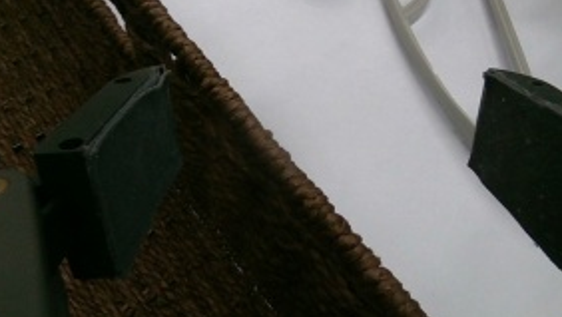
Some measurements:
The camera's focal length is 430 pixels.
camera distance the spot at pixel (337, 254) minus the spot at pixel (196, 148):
-60 mm
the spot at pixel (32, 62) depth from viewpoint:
249 mm
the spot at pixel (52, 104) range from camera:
239 mm
